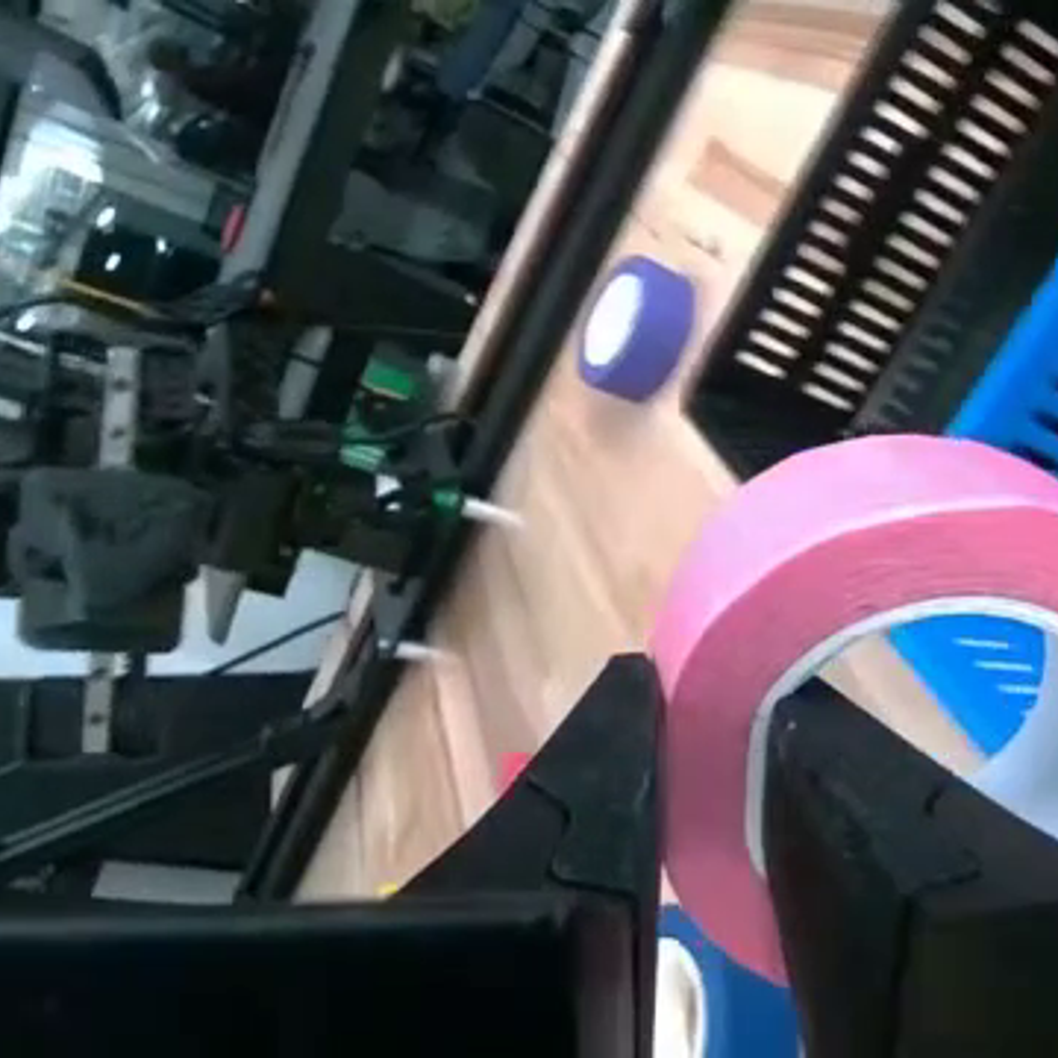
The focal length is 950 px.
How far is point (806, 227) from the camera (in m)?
0.267
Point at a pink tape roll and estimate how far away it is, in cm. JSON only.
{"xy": [891, 530], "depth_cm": 8.9}
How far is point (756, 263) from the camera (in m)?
0.272
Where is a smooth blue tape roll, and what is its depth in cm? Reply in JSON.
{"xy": [639, 327], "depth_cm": 40.9}
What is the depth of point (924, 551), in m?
0.089
